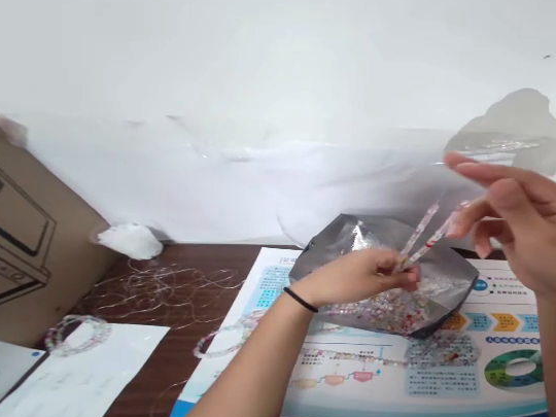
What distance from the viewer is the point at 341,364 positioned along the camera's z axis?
1.162 feet

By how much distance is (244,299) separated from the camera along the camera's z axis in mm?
474

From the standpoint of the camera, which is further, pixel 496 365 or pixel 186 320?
pixel 186 320

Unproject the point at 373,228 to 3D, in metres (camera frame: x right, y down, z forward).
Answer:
(0.132, 0.036, 0.483)

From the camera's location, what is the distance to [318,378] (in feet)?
1.145

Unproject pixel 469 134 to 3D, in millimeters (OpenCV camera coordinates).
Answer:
(186, -107, 309)

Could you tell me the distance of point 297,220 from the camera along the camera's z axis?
457 millimetres

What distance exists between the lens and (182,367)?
41.6 cm

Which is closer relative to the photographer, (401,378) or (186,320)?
(401,378)

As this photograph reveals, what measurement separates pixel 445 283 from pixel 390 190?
180 millimetres

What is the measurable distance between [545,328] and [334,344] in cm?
25.3

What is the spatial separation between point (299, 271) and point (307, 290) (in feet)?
0.436

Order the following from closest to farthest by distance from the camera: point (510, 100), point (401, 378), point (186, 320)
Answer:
point (510, 100)
point (401, 378)
point (186, 320)

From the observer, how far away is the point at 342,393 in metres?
0.327

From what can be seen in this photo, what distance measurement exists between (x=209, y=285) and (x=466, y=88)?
1.480ft

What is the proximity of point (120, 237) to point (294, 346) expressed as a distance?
359 mm

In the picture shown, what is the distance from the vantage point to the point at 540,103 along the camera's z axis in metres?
0.261

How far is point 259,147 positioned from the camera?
1.319ft

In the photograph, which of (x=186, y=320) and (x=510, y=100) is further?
(x=186, y=320)

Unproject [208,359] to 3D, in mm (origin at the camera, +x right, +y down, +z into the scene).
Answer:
(-78, 228, 410)

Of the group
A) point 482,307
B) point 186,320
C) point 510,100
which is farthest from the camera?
point 186,320

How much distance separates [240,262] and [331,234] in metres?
0.161

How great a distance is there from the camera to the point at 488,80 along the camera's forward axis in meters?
0.269
